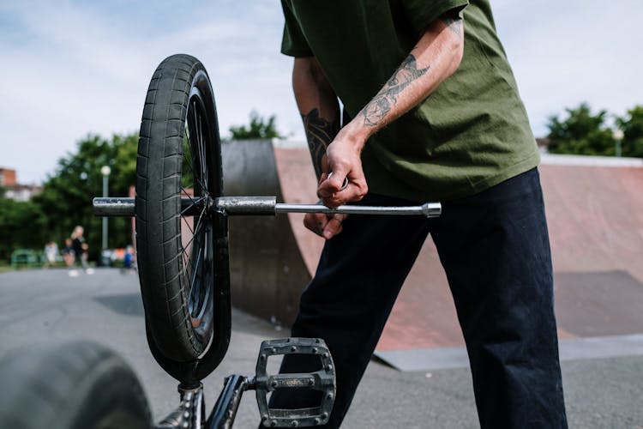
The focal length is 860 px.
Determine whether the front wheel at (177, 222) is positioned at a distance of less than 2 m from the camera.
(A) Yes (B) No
(A)
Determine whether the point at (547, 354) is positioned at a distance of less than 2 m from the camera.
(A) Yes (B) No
(A)
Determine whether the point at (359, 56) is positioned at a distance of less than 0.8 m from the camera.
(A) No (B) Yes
(A)
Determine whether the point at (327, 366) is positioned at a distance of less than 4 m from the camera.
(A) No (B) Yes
(B)
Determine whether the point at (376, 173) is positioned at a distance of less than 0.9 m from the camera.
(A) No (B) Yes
(A)
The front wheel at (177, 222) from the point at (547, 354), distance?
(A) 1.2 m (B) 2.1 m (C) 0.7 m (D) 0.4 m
(C)
